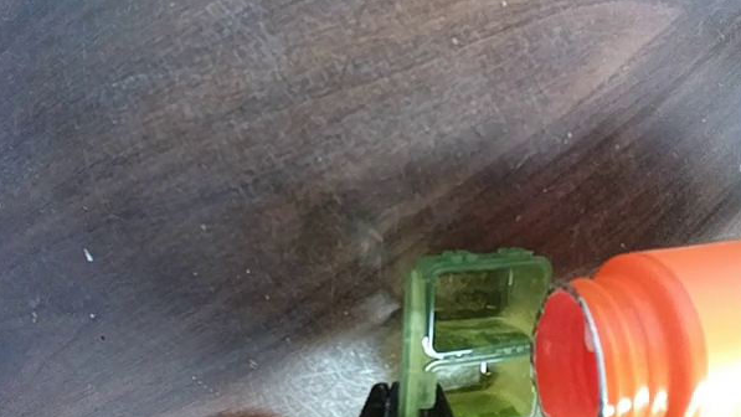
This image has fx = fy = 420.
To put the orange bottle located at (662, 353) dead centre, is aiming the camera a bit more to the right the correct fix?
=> yes
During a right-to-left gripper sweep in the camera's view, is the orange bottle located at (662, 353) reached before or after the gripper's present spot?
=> before
